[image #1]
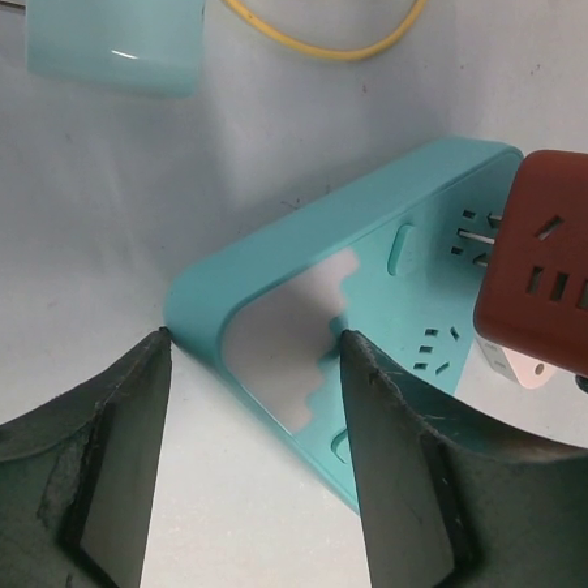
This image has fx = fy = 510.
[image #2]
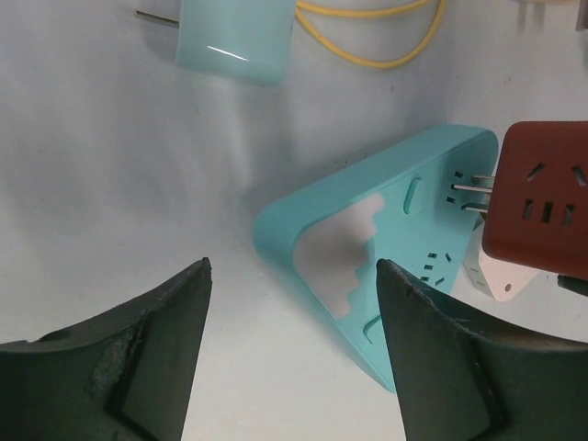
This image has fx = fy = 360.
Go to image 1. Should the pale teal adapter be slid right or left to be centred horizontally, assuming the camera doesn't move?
right

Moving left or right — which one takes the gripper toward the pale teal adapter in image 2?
right

